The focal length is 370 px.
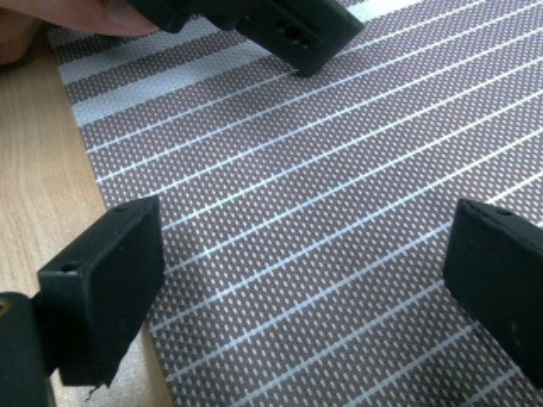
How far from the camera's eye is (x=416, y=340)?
9.3cm

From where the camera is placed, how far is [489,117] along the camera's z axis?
0.420 ft

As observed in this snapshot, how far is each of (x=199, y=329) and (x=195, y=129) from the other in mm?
66

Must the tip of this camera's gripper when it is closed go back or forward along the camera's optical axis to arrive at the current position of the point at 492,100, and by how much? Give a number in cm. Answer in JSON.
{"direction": "forward", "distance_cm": 1.9}

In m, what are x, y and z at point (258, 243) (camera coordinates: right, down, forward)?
(-0.004, 0.011, 0.105)

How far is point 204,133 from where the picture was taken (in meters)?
0.124

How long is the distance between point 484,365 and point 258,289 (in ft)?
0.192

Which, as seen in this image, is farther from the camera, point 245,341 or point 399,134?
point 399,134

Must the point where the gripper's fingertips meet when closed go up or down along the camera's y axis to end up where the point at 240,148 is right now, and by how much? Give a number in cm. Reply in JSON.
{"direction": "up", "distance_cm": 2.4}

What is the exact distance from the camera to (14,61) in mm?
141

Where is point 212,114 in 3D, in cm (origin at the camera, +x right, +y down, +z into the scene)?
(-2.0, -3.1, 12.8)

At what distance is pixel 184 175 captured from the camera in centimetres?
11.6

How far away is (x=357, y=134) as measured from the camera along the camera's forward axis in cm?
12.4

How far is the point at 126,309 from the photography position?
7.2cm

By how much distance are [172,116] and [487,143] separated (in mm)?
107

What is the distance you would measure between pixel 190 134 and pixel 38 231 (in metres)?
0.055

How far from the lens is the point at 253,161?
0.389ft

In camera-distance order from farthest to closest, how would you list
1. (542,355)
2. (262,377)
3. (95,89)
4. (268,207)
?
(95,89)
(268,207)
(262,377)
(542,355)

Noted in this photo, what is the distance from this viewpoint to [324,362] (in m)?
0.091

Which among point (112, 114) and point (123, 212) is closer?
point (123, 212)

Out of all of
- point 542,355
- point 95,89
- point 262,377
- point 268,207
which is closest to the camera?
point 542,355

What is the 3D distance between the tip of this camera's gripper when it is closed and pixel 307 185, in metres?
0.013

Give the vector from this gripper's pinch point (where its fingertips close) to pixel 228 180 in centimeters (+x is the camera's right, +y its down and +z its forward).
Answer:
(-2.1, -1.4, 0.3)

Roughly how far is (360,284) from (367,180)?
3.3cm

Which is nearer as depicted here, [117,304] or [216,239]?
[117,304]

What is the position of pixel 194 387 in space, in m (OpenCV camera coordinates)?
(-0.019, 0.044, 0.088)

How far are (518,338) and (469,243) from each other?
0.020m
